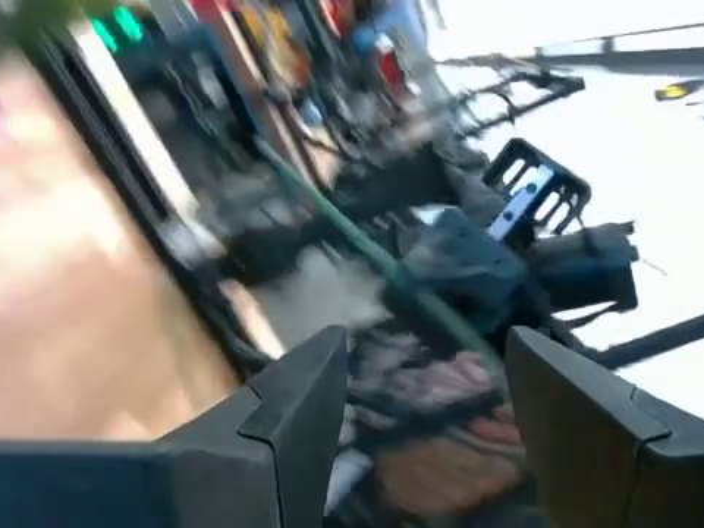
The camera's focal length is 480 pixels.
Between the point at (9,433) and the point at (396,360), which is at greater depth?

The point at (9,433).

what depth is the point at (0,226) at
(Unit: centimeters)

44.8 cm.

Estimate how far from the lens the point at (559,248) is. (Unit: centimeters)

31.6 cm.

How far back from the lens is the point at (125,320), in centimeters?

54.7 cm.

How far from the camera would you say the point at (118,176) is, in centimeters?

62.3 cm.

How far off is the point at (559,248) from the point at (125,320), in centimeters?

46.3 cm.

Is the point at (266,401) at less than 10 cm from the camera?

Yes.

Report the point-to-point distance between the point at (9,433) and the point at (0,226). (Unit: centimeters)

18.4 cm.

